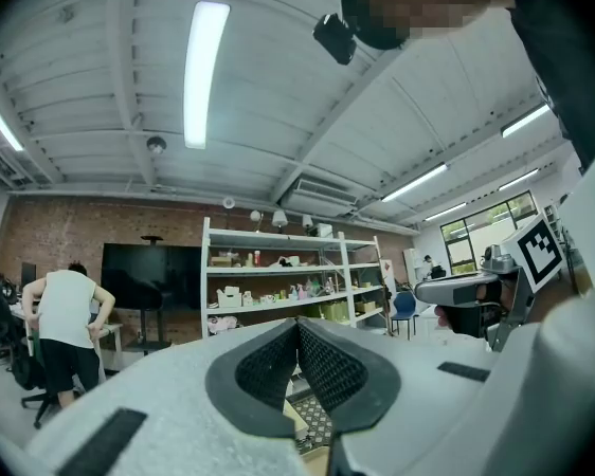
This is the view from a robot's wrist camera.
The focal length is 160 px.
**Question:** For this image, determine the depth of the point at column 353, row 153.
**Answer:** About 2.04 m.

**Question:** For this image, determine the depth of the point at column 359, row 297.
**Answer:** About 3.07 m.

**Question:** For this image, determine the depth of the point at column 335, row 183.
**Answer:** About 2.71 m.

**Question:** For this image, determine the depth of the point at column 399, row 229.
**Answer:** About 4.36 m.

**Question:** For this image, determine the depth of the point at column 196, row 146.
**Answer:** About 1.20 m.

